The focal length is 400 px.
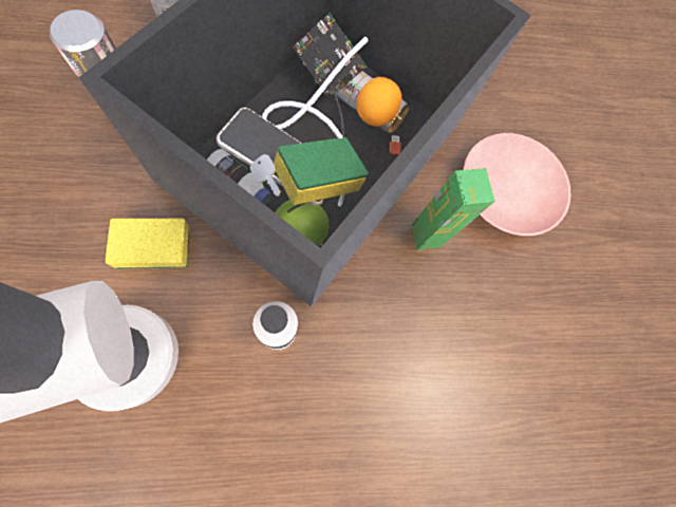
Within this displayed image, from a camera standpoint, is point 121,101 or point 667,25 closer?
point 121,101

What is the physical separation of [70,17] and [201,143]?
21.5 centimetres

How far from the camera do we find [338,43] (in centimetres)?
58.9

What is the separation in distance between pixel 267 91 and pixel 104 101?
0.308 metres

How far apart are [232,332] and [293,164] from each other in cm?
24.8

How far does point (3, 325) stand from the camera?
0.247m

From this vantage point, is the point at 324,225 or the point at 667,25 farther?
the point at 667,25

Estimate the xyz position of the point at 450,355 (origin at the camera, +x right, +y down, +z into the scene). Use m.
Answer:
(0.160, 0.145, 0.570)

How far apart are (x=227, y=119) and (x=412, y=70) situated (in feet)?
0.994

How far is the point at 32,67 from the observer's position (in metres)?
0.625

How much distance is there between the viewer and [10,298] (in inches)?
10.24

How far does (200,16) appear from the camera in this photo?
1.456ft

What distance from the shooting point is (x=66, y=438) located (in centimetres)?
48.9

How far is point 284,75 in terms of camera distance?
0.669 meters

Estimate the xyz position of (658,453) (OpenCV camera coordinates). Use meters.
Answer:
(0.452, 0.282, 0.564)

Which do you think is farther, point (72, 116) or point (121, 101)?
point (72, 116)

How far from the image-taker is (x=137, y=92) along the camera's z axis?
44.0cm
